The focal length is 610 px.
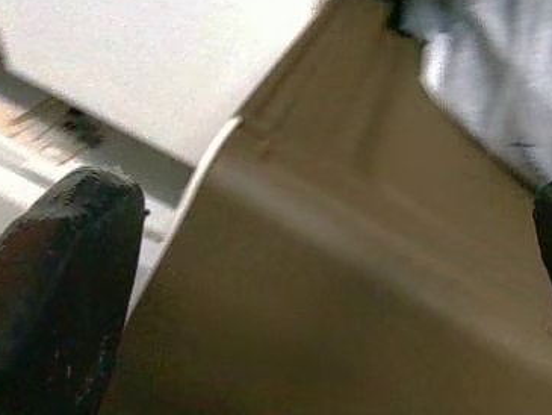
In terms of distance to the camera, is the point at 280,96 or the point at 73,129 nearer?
the point at 280,96

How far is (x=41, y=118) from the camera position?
0.470m

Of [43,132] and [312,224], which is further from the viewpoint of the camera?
[43,132]

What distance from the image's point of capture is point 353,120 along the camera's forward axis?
9.09 inches

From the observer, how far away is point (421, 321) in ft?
0.612

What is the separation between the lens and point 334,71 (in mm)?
248

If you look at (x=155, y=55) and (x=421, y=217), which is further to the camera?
(x=155, y=55)

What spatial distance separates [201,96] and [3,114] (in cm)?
21.4

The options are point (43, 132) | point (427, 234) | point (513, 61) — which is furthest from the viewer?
point (43, 132)

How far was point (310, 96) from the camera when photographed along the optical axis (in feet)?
0.725

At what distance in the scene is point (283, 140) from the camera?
0.631ft

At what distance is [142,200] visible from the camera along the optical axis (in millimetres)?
102

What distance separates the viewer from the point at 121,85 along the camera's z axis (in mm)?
335

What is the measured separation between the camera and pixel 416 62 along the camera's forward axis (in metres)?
0.326

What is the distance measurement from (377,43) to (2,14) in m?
0.202

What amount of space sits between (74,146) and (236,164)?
13.02 inches

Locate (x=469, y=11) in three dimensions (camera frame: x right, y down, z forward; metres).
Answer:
(0.098, -0.099, 0.303)

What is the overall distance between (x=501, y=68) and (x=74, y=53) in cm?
22.2

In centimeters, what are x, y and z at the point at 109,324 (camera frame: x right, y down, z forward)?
(-2.3, 1.6, 8.8)

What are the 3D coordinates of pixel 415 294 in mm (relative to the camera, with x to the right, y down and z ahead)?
(41, 26, 186)

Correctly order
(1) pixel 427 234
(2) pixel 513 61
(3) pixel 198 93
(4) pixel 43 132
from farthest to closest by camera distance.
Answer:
1. (4) pixel 43 132
2. (3) pixel 198 93
3. (2) pixel 513 61
4. (1) pixel 427 234
